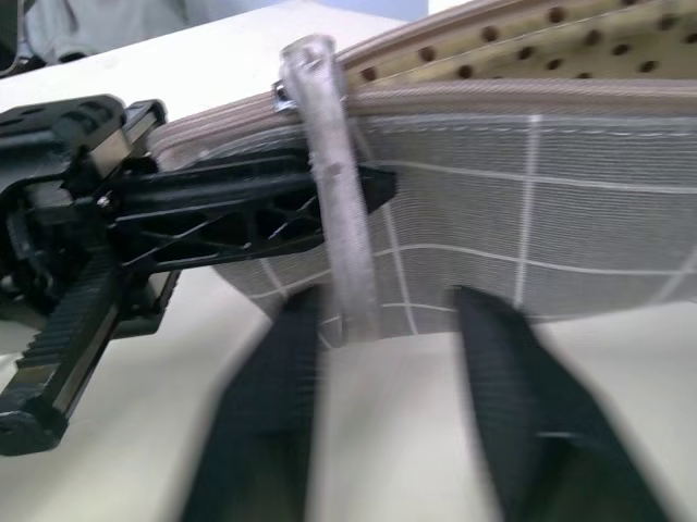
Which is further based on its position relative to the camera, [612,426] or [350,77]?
[350,77]

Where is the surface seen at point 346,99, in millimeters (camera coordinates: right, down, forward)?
(1, -37, 98)

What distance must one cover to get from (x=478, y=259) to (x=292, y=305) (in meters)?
0.073

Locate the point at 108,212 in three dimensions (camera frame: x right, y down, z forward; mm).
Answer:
(-58, -12, 106)

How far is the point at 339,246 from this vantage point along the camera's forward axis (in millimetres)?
95

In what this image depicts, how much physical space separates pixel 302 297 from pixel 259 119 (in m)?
0.047

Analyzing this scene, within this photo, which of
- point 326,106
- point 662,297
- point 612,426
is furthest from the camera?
point 662,297

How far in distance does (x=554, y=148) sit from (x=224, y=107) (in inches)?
3.22

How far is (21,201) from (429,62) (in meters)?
0.101

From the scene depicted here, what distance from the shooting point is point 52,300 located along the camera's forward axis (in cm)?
11.1

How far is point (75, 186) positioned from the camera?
0.099m

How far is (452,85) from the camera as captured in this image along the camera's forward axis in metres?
0.096

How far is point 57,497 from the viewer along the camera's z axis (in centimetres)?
16.0

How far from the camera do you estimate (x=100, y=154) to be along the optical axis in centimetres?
10.4

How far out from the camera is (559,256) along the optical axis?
0.131 m

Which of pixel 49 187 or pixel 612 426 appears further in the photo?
pixel 49 187

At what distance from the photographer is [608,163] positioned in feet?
0.343

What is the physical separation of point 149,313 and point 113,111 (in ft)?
0.182

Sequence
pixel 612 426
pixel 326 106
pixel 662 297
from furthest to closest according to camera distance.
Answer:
pixel 662 297
pixel 326 106
pixel 612 426

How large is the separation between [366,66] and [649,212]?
0.084 meters

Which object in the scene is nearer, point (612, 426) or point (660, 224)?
point (612, 426)

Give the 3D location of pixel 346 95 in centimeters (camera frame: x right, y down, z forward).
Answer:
(0.1, -3.8, 9.8)

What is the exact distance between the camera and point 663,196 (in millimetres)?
110
